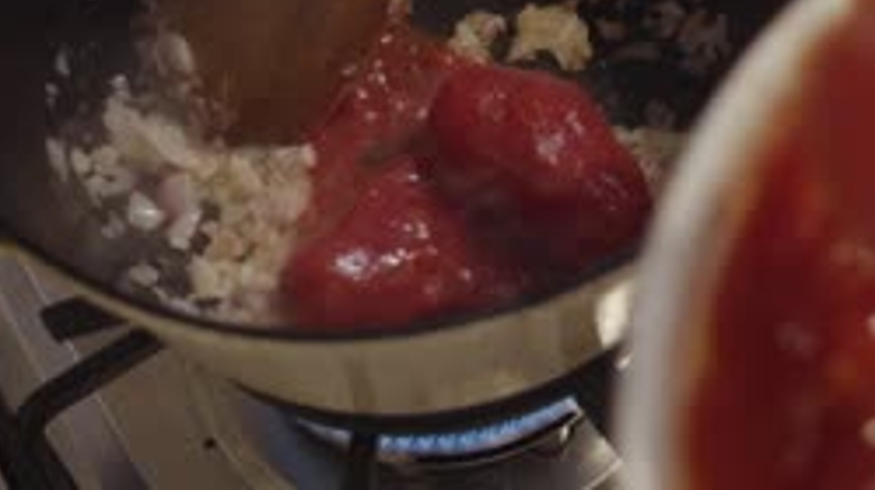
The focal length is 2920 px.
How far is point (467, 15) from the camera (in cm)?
86.9
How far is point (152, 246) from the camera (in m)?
0.81
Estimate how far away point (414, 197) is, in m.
0.78
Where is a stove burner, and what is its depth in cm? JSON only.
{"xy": [467, 439], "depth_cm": 76.8}
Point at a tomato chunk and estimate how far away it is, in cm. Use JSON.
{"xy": [397, 260], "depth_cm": 75.5}
